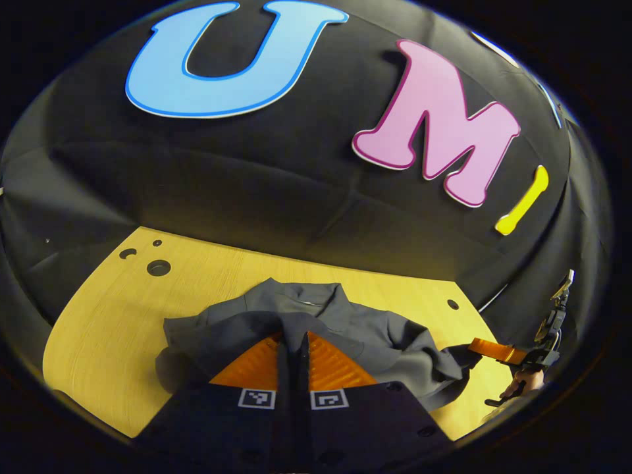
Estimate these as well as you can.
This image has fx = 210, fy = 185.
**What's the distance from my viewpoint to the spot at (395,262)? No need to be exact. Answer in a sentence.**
I'd estimate 538 millimeters.

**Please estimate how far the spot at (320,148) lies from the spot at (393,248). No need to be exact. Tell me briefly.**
Roughly 321 millimeters in a straight line.

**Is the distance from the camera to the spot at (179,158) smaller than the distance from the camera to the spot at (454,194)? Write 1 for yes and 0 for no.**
1

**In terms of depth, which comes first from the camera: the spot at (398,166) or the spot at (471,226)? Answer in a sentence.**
The nearer one is the spot at (398,166).

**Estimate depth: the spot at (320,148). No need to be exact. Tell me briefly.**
Approximately 303 millimeters.

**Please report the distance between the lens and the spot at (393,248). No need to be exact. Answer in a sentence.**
It's roughly 492 millimeters from the lens.

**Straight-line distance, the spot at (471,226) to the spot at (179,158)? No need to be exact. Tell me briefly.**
About 674 millimeters.

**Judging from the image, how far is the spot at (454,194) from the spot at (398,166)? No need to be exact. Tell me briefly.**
Just about 160 millimeters.

